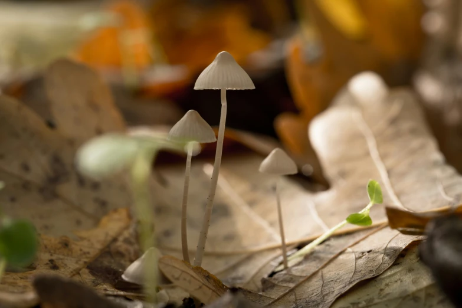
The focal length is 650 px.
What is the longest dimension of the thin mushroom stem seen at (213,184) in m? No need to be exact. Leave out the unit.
0.04
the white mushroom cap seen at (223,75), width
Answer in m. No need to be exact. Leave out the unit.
0.01
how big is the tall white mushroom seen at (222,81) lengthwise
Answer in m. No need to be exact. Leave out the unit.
0.05
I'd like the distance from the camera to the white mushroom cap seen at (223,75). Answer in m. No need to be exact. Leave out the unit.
0.15
